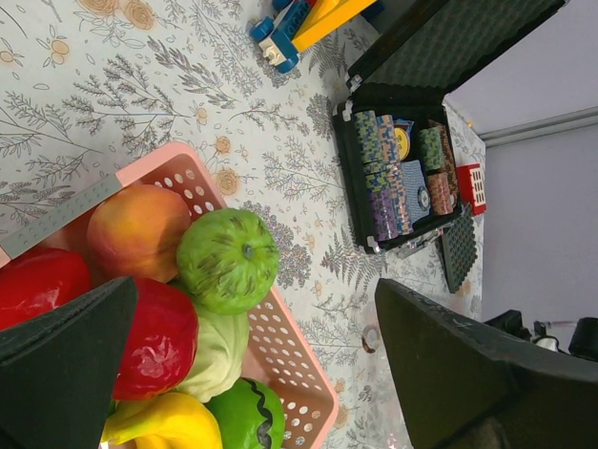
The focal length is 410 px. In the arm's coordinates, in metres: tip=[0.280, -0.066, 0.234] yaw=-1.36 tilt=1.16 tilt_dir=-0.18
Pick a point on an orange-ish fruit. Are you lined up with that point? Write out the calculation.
Orange-ish fruit: at (140, 219)
Where the gripper would land if lowered vertically: (62, 287)
Offset right in the image ~ 0.025 m
Offset up in the image ~ 0.046 m
Image right, in the arm's axes = (cos(yaw), sin(yaw)) = (cos(-1.36), sin(-1.36)) = (0.209, -0.978)
Image up, in the arm's axes = (-sin(yaw), cos(yaw)) = (0.978, 0.209)
Move = offset right * image right + offset up * image up = 0.025 * (0.209, -0.978) + 0.046 * (0.978, 0.209) = (0.050, -0.015) m
Target = tip + move = (0.280, -0.066) + (0.050, -0.015) = (0.330, -0.081) m
Distance to move = sqrt(0.050**2 + (-0.015)**2) = 0.052 m
Lined up (within 0.02 m)? 0.052 >= 0.02, so no
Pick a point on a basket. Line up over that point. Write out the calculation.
Basket: at (281, 363)
Where the gripper would land if lowered vertically: (62, 287)
Offset right in the image ~ 0.199 m
Offset up in the image ~ -0.073 m
Image right, in the arm's axes = (cos(yaw), sin(yaw)) = (cos(-1.36), sin(-1.36)) = (0.209, -0.978)
Image up, in the arm's axes = (-sin(yaw), cos(yaw)) = (0.978, 0.209)
Move = offset right * image right + offset up * image up = 0.199 * (0.209, -0.978) + (-0.073) * (0.978, 0.209) = (-0.030, -0.210) m
Target = tip + move = (0.280, -0.066) + (-0.030, -0.210) = (0.250, -0.276) m
Distance to move = sqrt((-0.030)**2 + (-0.210)**2) = 0.212 m
Lined up before moving (within 0.02 m)? 0.212 >= 0.02, so no
